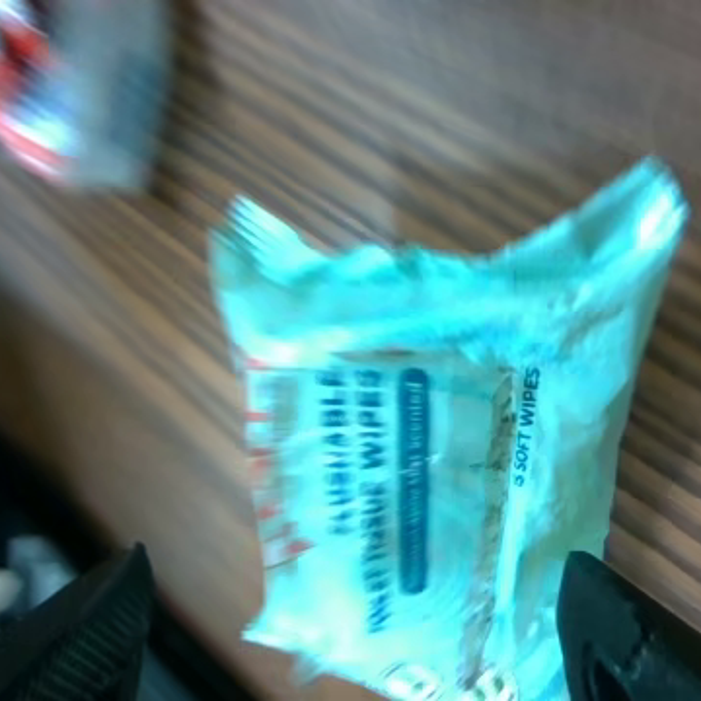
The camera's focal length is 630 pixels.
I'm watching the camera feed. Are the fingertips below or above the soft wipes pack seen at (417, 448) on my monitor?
Below.
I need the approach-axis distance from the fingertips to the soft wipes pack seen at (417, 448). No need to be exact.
Roughly 2 cm.
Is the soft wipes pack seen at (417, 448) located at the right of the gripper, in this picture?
yes
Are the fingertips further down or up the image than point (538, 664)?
Up.
